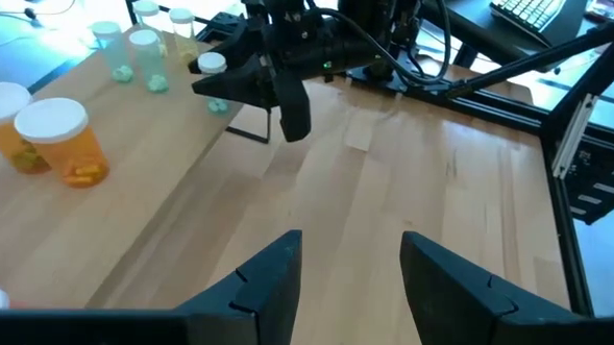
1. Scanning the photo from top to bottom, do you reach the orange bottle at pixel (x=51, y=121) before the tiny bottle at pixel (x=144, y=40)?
no
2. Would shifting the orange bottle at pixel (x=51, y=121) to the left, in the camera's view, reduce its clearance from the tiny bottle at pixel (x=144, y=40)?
no
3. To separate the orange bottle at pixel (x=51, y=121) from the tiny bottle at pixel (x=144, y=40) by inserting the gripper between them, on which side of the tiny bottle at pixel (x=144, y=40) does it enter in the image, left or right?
left
